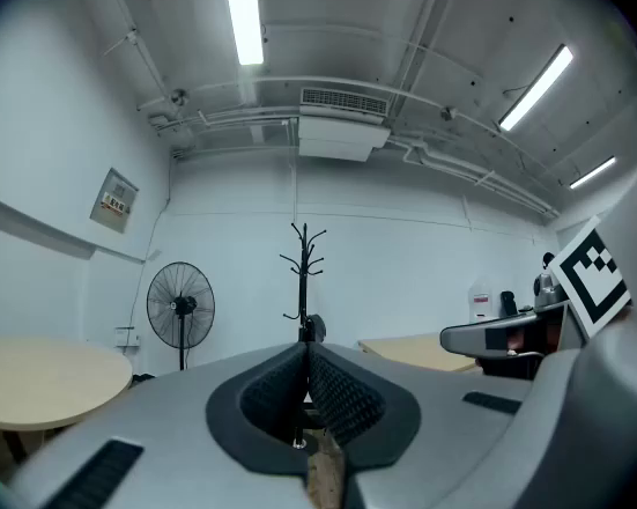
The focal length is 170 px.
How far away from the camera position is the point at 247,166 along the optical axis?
2359 mm

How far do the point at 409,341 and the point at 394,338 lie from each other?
202 mm

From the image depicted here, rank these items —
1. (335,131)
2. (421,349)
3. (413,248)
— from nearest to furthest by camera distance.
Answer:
(421,349)
(335,131)
(413,248)

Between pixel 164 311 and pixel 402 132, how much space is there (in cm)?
350.1

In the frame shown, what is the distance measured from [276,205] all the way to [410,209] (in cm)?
192.8

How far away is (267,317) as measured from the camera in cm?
185.3

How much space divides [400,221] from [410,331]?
147.7 centimetres

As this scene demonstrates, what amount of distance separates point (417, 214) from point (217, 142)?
129.67 inches

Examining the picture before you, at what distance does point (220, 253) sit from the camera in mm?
1993

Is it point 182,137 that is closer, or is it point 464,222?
point 182,137

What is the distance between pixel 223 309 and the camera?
5.992ft

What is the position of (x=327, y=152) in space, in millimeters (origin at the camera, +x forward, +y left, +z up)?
(2254, -137, 1420)

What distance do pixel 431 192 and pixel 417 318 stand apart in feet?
6.573

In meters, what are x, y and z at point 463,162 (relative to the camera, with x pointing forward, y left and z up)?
(2.076, -2.173, 1.386)

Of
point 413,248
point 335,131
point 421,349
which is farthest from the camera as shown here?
point 413,248

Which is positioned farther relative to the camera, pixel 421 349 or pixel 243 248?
pixel 243 248

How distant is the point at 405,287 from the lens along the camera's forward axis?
6.940ft

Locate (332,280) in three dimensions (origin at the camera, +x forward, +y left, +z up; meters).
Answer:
(2.046, -0.164, -0.306)

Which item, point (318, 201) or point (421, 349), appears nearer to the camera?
point (421, 349)

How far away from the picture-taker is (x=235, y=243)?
2049 millimetres

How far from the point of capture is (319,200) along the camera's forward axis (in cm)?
231.2

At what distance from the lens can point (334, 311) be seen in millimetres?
1948

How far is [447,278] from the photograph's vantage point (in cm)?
222.0
